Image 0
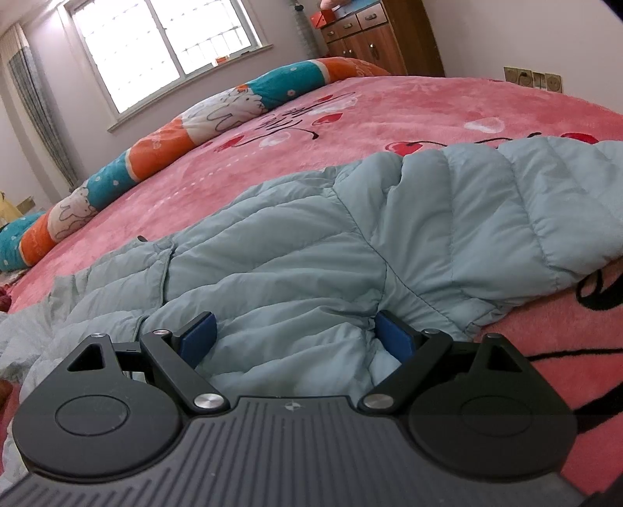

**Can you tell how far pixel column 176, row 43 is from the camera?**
66.5 in

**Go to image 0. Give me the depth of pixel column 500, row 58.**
35.5 in

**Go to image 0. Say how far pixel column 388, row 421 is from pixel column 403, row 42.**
67.0 in

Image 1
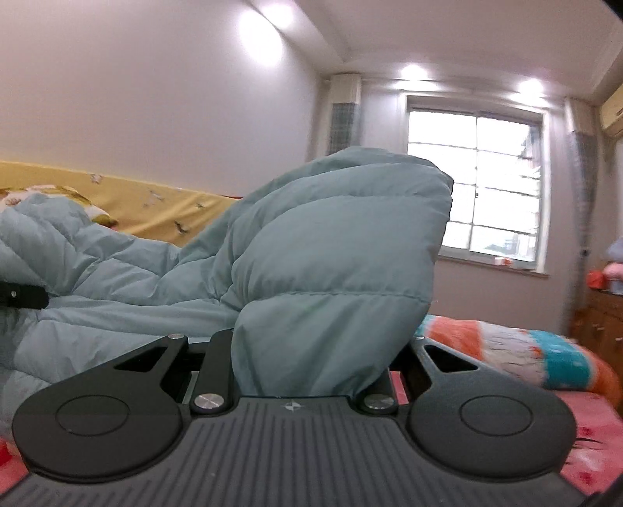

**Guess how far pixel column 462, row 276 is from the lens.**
79.1 in

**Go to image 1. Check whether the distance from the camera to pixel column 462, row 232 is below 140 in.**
yes

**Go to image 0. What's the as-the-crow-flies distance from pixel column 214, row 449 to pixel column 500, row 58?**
64.8 in

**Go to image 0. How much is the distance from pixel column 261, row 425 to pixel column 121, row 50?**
110.6 in

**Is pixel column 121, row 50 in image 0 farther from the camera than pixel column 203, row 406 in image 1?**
yes

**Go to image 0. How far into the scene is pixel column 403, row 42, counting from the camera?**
45.1 in

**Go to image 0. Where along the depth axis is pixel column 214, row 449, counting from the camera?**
1.6 in

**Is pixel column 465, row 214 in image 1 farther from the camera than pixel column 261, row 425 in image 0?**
yes

